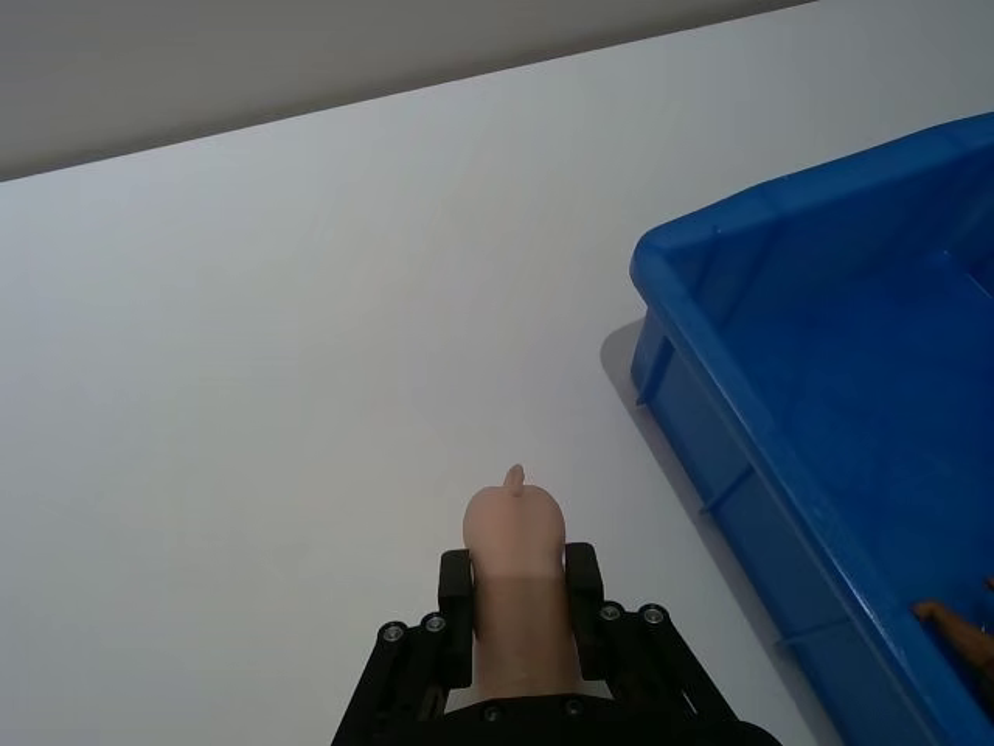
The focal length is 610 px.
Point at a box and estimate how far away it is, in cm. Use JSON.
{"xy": [808, 278], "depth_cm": 22.7}
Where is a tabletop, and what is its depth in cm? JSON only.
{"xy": [311, 311], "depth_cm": 24.3}
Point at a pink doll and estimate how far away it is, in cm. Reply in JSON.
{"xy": [514, 575], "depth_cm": 16.4}
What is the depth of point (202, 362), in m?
0.229
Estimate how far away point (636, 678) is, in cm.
14.0
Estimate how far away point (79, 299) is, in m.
0.239
